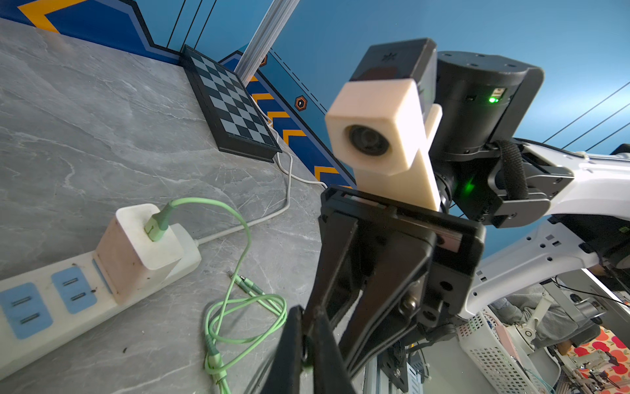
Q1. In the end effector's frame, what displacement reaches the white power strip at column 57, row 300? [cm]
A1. left 18.0, down 4.8, forward 4.6

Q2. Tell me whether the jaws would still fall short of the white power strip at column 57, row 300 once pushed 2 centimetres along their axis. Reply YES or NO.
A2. YES

